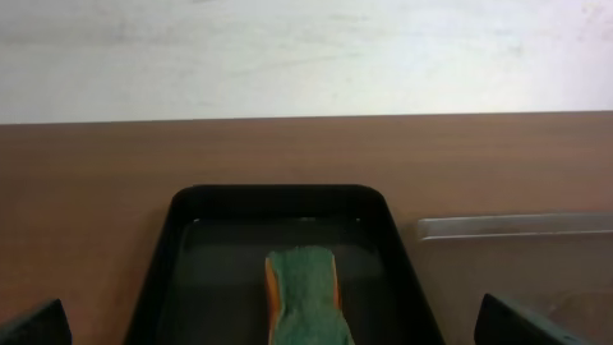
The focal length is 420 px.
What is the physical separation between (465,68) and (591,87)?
21.6cm

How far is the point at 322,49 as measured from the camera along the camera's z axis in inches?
23.16

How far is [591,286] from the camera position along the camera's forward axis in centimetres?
34.6

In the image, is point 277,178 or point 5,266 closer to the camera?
point 5,266

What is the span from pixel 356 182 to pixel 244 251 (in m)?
0.172

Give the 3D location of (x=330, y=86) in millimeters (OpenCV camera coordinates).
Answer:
(34, -127, 617)

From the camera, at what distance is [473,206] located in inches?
17.44

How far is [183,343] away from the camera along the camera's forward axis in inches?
10.82

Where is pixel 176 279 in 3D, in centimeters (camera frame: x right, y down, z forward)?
(-10.4, 8.5, 32.4)

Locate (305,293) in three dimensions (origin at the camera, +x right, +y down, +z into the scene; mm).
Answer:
(-1, 83, 285)

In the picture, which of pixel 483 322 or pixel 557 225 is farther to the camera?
pixel 557 225

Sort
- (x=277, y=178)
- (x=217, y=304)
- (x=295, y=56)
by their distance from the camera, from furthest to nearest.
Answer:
(x=295, y=56), (x=277, y=178), (x=217, y=304)

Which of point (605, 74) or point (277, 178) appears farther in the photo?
point (605, 74)

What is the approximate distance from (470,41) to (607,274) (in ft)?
1.215

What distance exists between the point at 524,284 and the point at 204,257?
26.1 centimetres

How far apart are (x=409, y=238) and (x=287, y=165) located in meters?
0.177

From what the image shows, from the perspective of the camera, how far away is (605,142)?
1.954 ft

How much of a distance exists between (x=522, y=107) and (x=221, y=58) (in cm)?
47.5

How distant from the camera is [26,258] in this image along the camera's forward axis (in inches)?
13.33

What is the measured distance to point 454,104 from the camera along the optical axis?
65.7 cm

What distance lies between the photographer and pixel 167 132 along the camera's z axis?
0.568 m

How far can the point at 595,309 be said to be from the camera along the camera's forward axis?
32.5cm

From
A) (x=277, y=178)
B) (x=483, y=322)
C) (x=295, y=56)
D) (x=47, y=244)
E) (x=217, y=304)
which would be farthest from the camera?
(x=295, y=56)
